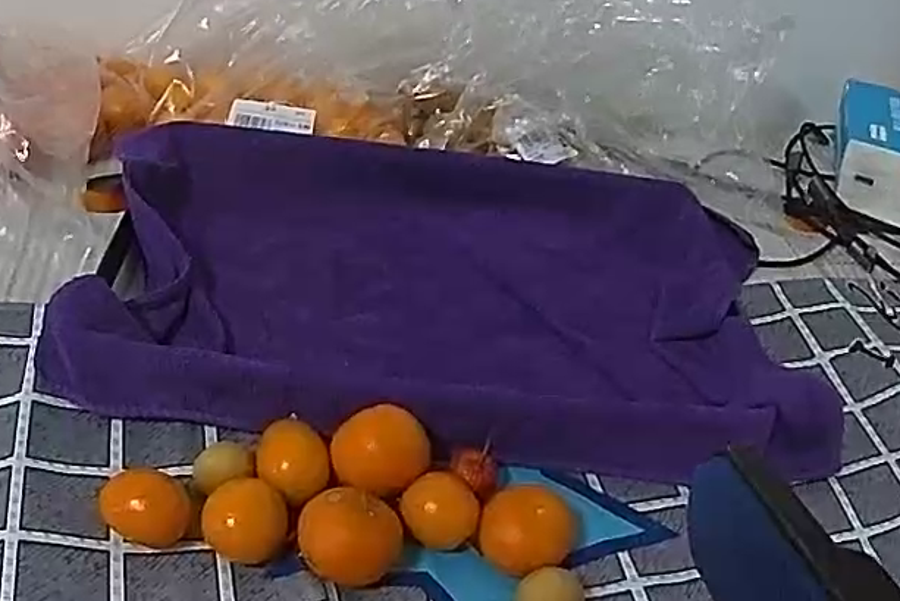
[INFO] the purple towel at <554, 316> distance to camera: 46.8 centimeters
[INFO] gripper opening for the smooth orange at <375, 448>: 3.9 centimeters
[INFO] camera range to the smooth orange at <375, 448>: 35.0 centimeters
